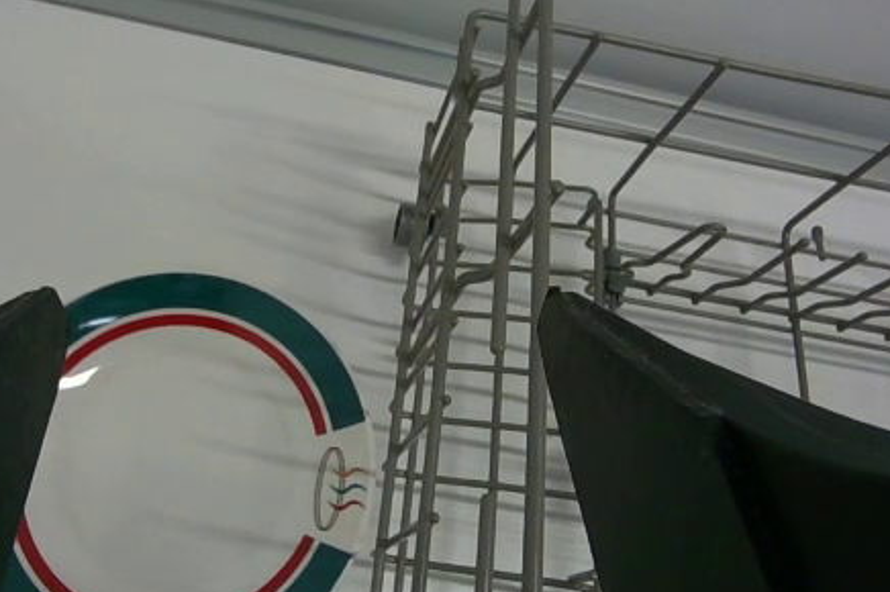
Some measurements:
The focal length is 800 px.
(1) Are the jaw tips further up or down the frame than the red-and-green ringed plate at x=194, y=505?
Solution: up
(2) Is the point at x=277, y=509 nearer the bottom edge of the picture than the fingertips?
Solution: yes
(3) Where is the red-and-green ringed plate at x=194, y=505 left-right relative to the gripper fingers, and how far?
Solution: left: 6 cm
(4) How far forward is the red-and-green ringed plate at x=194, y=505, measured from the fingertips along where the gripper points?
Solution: 6 cm
